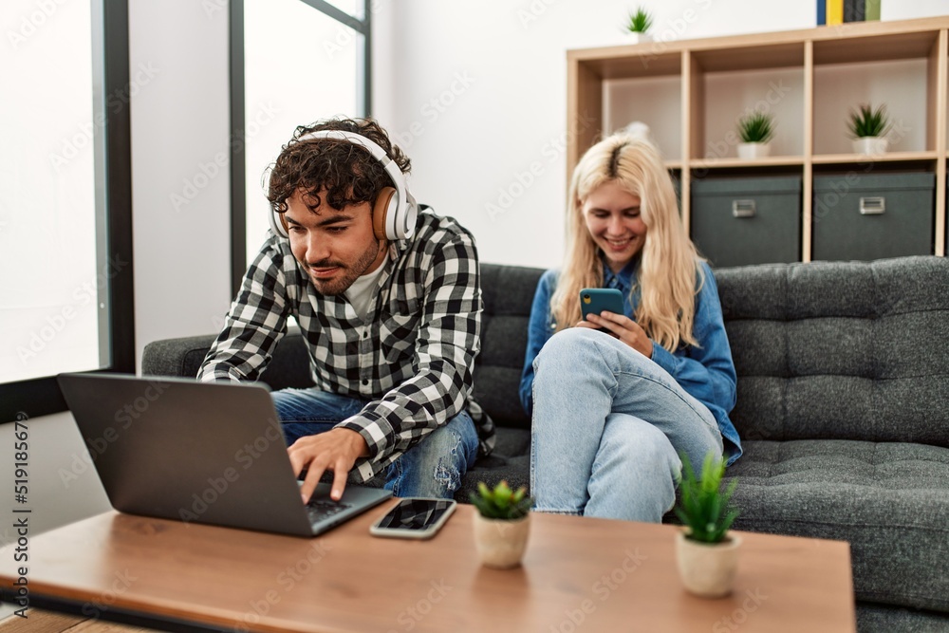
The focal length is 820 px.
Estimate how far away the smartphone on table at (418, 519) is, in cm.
104.1
